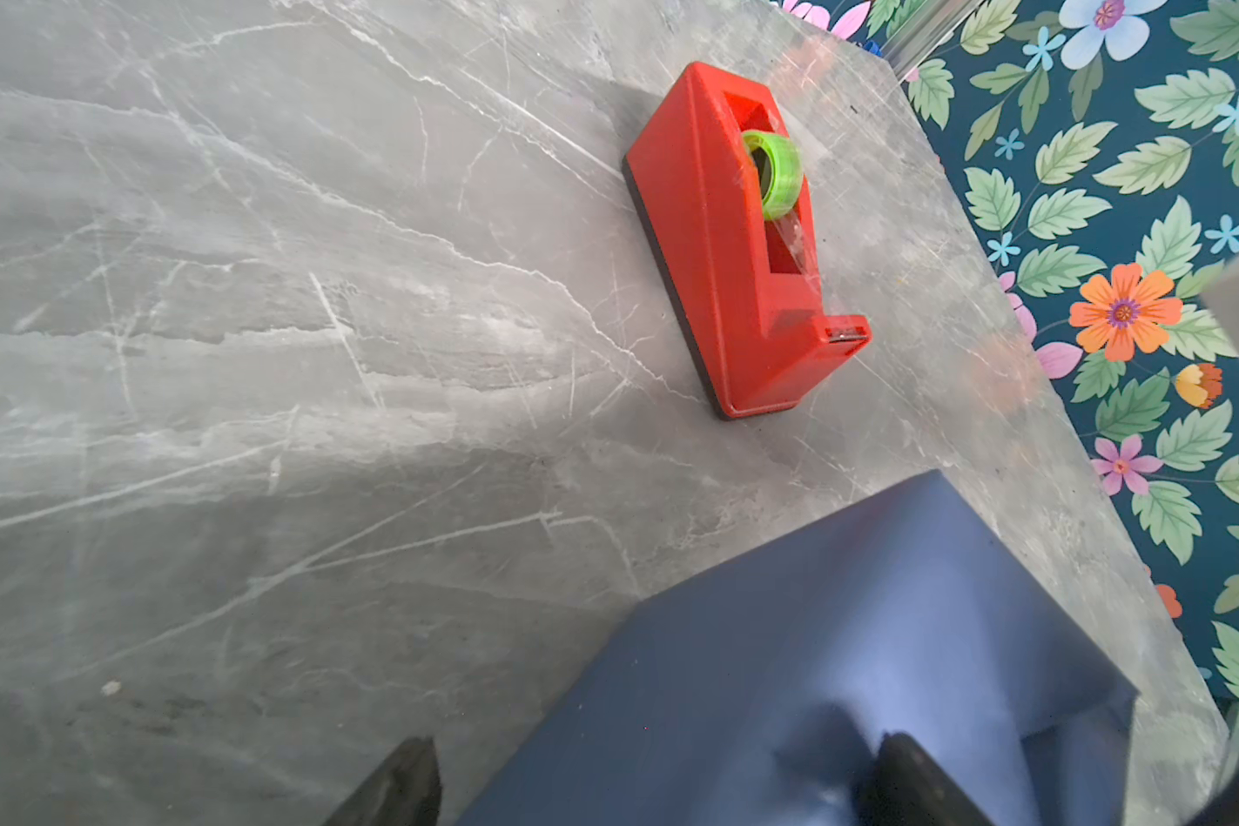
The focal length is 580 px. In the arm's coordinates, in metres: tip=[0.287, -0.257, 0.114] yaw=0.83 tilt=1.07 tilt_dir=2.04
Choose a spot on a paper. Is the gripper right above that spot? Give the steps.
Paper: at (760, 724)
Where the gripper would land: (653, 775)
Offset right in the picture ~ 0.014 m
Offset up in the picture ~ 0.007 m
Picture right, in the arm's axes = (cos(yaw), sin(yaw)) = (cos(0.83), sin(0.83)) = (0.675, 0.738)
Picture up, in the arm's axes = (-sin(yaw), cos(yaw)) = (-0.738, 0.675)
Move = offset right * picture right + offset up * picture up = 0.014 * (0.675, 0.738) + 0.007 * (-0.738, 0.675) = (0.004, 0.015) m
New position = tip + move = (0.287, -0.257) + (0.004, 0.015) = (0.291, -0.242) m
Distance to move = sqrt(0.004**2 + 0.015**2) = 0.016 m
Lined up (within 0.02 m)? 0.016 < 0.02, so yes
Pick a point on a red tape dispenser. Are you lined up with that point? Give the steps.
Red tape dispenser: at (738, 243)
Where the gripper would land: (653, 775)
Offset right in the picture ~ 0.085 m
Offset up in the picture ~ 0.206 m
Picture right, in the arm's axes = (cos(yaw), sin(yaw)) = (cos(0.83), sin(0.83)) = (0.675, 0.738)
Picture up, in the arm's axes = (-sin(yaw), cos(yaw)) = (-0.738, 0.675)
Move = offset right * picture right + offset up * picture up = 0.085 * (0.675, 0.738) + 0.206 * (-0.738, 0.675) = (-0.095, 0.202) m
New position = tip + move = (0.287, -0.257) + (-0.095, 0.202) = (0.192, -0.055) m
Distance to move = sqrt((-0.095)**2 + 0.202**2) = 0.223 m
Lined up (within 0.02 m)? 0.223 >= 0.02, so no
